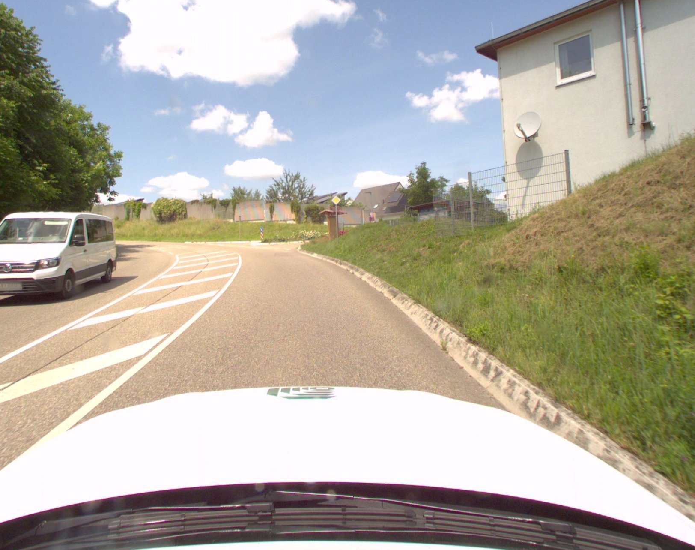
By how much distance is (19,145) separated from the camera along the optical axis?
19158 millimetres

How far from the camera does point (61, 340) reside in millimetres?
5993

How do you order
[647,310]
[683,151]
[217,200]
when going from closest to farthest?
[647,310]
[683,151]
[217,200]

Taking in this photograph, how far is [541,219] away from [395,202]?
7280cm

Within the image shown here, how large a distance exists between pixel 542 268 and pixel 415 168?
39.7 metres

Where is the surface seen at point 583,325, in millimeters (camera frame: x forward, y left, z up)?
(4594, -2311, -471)

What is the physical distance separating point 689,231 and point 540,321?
1.77m

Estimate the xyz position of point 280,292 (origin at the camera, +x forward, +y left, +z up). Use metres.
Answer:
(10.92, 1.83, -0.44)

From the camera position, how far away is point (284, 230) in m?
57.9

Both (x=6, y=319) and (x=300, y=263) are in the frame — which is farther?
(x=300, y=263)

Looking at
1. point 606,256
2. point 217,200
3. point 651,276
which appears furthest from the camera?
point 217,200

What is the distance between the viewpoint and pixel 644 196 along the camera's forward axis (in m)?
6.28

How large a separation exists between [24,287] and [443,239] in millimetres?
11211

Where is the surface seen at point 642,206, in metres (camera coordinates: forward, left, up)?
(6.10, -3.92, 0.95)

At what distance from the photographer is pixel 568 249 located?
657cm

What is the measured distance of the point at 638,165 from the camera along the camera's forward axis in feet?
25.5

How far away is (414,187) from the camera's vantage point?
4571 cm

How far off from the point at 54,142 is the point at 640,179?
86.8 feet

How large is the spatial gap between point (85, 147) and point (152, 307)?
112 feet

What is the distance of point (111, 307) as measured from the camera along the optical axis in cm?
876

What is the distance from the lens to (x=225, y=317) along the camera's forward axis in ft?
25.5

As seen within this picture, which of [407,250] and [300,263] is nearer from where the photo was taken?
[407,250]

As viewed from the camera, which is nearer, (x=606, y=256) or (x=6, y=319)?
(x=606, y=256)
